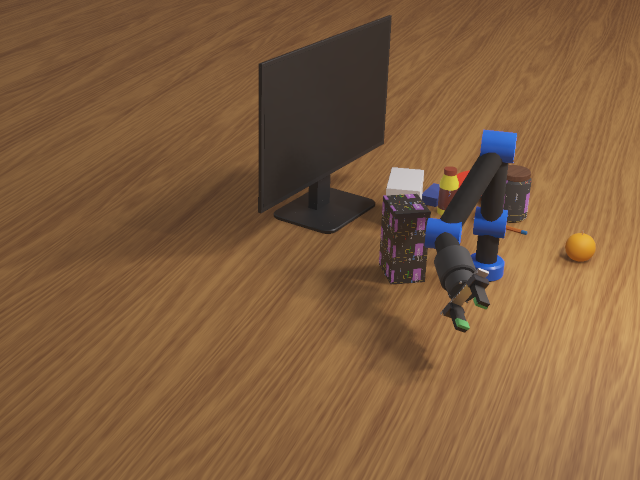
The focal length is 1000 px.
depth reading for the box at (403, 238): 2.02 m
Euclidean distance the monitor at (321, 124) to the box at (403, 238): 0.39 m
distance pixel (248, 104) to pixel (579, 244): 1.28 m
greater camera distance (the monitor at (321, 124), pixel (248, 104)): pixel (248, 104)
